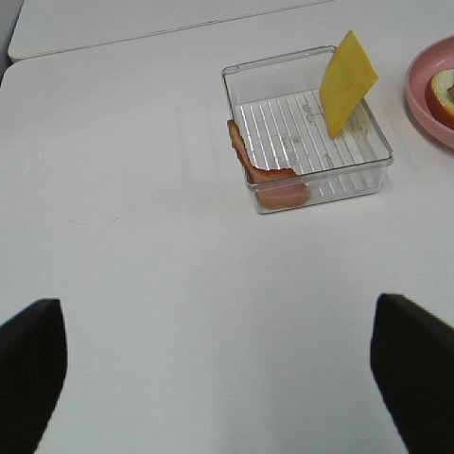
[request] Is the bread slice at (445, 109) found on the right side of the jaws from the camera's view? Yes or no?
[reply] Yes.
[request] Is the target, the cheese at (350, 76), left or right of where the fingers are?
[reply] right
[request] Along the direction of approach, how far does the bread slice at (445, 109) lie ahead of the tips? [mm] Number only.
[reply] 375
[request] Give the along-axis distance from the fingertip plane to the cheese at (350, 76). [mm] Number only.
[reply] 396
